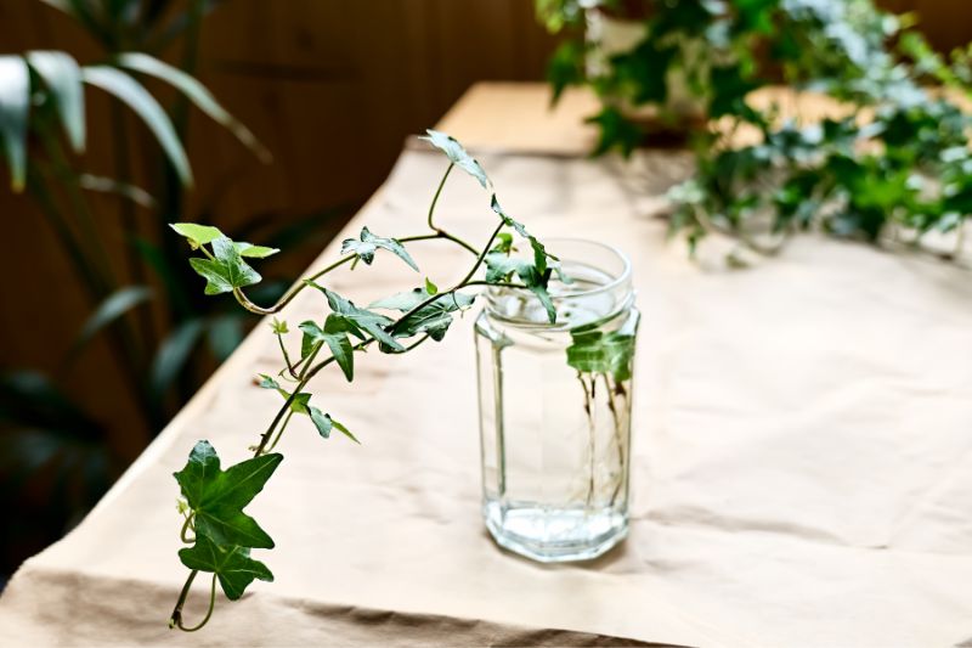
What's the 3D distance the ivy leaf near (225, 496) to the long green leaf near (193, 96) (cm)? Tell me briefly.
About 65.6 cm.
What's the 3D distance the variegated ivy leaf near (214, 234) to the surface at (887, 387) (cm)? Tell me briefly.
About 41.4 cm.
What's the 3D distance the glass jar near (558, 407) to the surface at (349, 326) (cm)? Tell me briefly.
About 16.3 cm.
